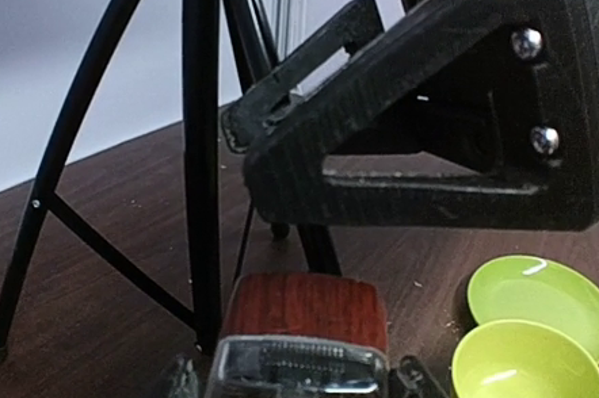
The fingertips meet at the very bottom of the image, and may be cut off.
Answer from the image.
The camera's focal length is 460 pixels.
What is the forward (approach-axis) distance from the jaw tips to the bowl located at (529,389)?
A: 110 millimetres B: 72 millimetres
A: 110 millimetres
need to line the fingers up with the plate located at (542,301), which way, left or right?
A: left B: right
B: right
How much should the hand move in the plane at right angles to the fingers to point right at the metronome?
right by 2 millimetres, up by 18 millimetres
Tell me the sideways distance I'd have to cover to line up with the bowl.
A: left by 172 millimetres B: right by 172 millimetres
B: right by 172 millimetres
The plate: how far in front of the fingers, along the direction the hand points?
A: 448 millimetres B: 213 millimetres C: 942 millimetres
B: 213 millimetres
How far off is the metronome from whoever took this picture?
A: 81 millimetres B: 45 millimetres
A: 81 millimetres
